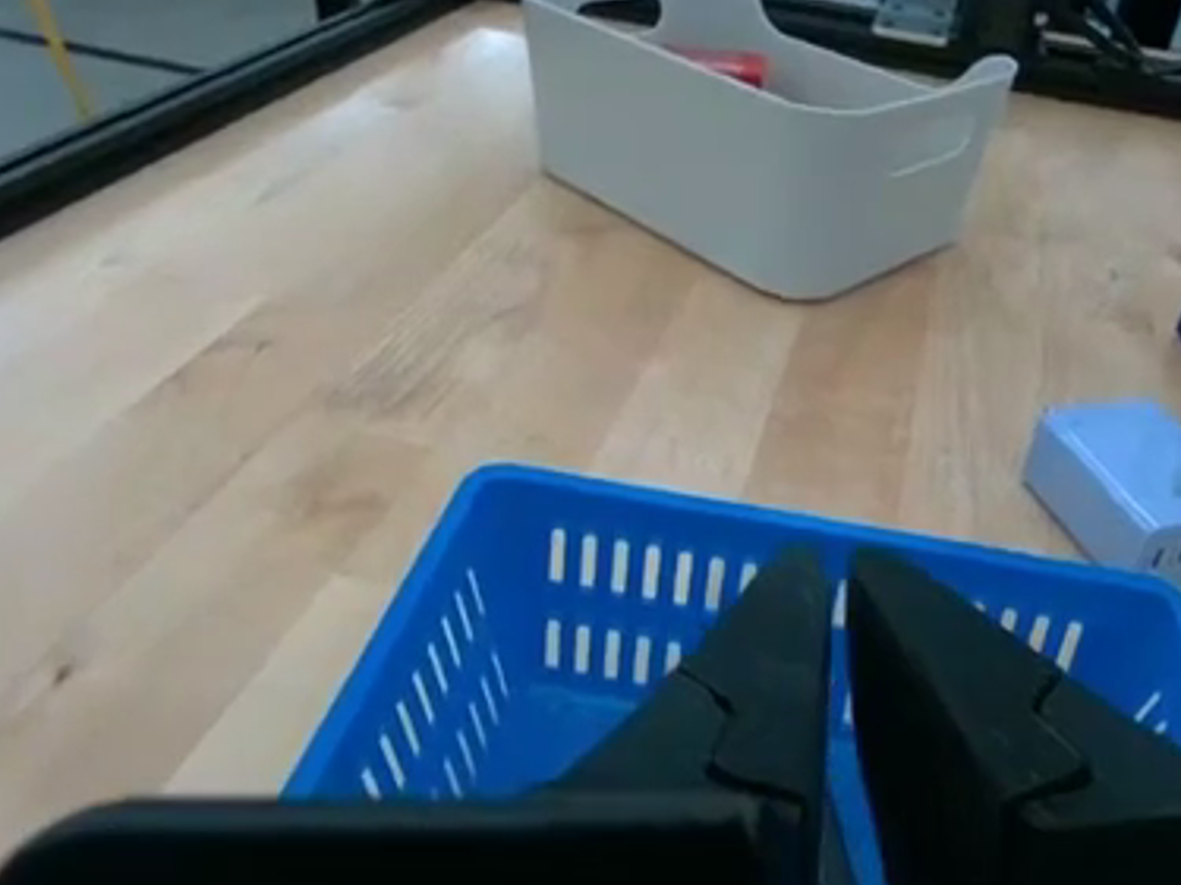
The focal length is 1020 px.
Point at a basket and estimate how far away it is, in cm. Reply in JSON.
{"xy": [804, 181], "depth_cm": 37.6}
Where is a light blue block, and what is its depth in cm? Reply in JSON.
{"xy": [1132, 483], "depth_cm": 29.9}
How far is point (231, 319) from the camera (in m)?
0.37
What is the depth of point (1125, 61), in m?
0.71
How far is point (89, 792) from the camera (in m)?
0.22
